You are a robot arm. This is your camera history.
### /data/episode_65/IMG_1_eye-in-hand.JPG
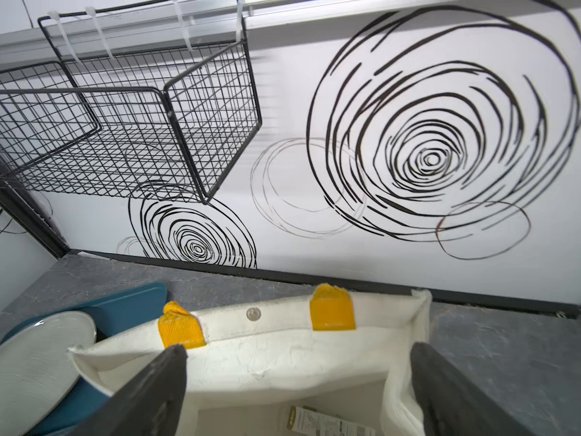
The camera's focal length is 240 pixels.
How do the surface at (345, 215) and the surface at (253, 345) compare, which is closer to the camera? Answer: surface at (253, 345)
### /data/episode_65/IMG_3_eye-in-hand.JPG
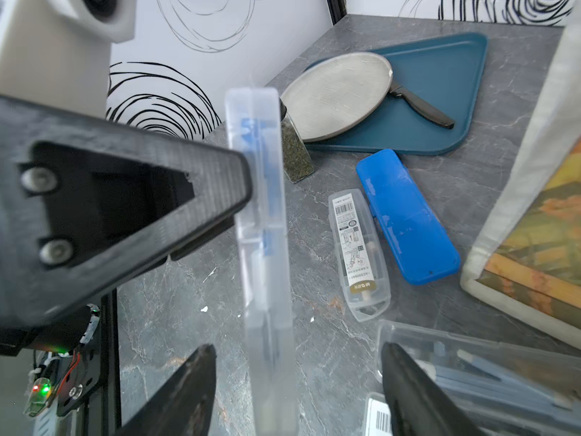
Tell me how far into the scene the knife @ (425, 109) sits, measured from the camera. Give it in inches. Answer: 12.4
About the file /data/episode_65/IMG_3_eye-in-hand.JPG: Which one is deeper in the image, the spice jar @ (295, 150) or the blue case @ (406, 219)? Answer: spice jar
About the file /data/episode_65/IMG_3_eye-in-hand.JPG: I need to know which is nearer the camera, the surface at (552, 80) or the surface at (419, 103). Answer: surface at (552, 80)
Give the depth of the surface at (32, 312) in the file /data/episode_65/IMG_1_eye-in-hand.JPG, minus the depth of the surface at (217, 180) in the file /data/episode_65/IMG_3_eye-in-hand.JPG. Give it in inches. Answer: 18.0
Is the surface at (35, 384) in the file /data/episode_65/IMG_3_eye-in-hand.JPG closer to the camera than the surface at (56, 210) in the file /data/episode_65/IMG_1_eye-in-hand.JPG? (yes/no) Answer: yes
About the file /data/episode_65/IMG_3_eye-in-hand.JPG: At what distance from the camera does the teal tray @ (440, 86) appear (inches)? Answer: 13.0
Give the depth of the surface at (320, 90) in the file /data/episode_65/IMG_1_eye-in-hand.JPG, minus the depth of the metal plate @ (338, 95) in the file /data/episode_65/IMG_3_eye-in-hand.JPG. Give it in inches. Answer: -3.9
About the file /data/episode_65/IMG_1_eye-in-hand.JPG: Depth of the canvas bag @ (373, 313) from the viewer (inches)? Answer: 8.2
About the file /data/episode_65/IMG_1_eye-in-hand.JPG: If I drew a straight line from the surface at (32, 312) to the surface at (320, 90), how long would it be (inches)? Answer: 28.2
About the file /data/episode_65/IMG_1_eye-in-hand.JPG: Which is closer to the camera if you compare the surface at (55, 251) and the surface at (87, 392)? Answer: surface at (87, 392)
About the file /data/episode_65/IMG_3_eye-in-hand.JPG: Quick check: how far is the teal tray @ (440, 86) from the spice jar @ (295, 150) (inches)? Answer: 8.7
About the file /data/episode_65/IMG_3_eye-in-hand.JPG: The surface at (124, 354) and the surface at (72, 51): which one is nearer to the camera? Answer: surface at (72, 51)
